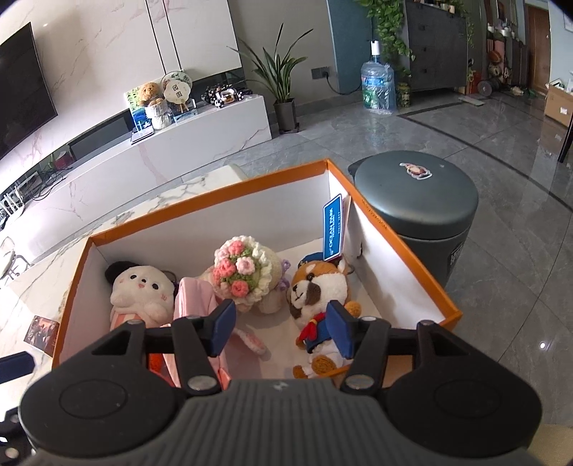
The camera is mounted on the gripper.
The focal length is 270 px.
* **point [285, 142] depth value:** 1.6 metres
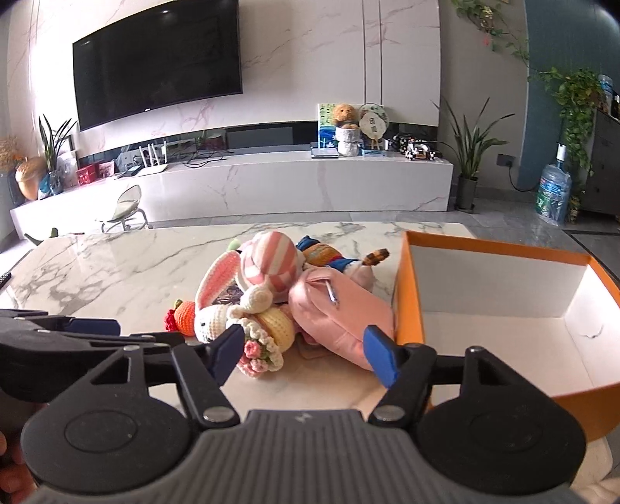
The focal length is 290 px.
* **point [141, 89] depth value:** 1.3 metres
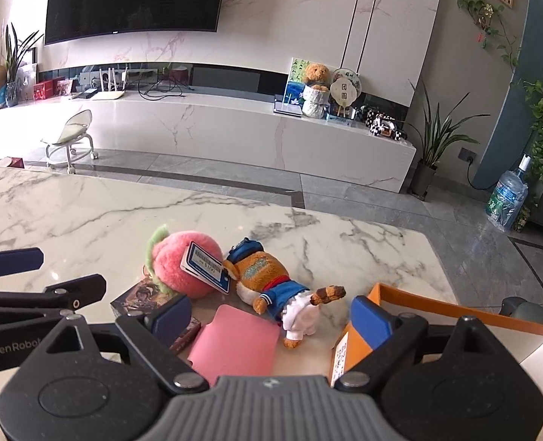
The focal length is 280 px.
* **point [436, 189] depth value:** 1.8 metres
